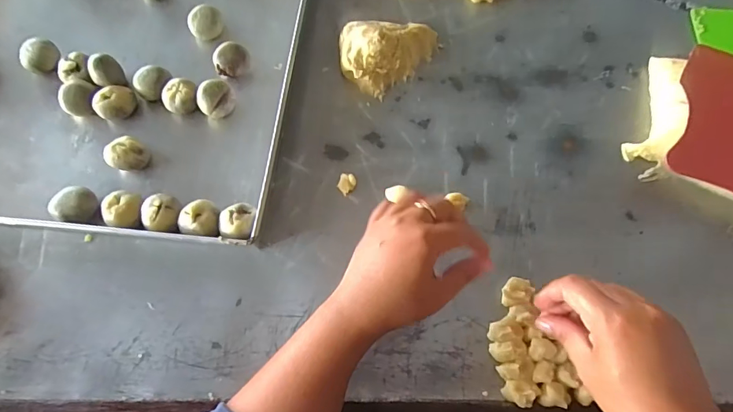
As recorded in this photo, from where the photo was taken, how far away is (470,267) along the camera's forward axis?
0.361 metres

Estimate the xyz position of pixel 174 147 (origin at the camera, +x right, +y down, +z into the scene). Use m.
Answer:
(-0.216, -0.065, 0.495)

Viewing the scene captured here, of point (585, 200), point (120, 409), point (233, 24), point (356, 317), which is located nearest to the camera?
point (356, 317)

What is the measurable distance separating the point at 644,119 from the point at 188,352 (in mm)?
516

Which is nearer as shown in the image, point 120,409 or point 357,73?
point 120,409

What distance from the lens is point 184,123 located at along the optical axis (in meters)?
0.504

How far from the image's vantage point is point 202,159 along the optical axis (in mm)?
480

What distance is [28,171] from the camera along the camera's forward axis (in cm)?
46.4

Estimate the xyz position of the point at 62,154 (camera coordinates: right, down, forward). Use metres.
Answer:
(-0.331, -0.056, 0.479)

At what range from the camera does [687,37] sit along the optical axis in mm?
518

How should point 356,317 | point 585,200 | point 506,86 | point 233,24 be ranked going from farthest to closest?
point 233,24 > point 506,86 > point 585,200 > point 356,317

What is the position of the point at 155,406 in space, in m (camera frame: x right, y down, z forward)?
(-0.178, 0.170, 0.367)

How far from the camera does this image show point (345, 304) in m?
0.332

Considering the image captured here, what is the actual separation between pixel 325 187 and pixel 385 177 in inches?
2.47

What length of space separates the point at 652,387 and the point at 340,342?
8.05 inches

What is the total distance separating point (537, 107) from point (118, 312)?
1.571 ft

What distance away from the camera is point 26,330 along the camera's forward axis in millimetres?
397

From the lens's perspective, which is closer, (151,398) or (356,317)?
(356,317)

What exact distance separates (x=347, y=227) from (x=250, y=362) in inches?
6.00

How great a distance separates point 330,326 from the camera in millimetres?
327

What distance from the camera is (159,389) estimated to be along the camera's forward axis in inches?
14.71

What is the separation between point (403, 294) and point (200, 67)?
0.406 m

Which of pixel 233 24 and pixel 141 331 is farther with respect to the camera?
pixel 233 24
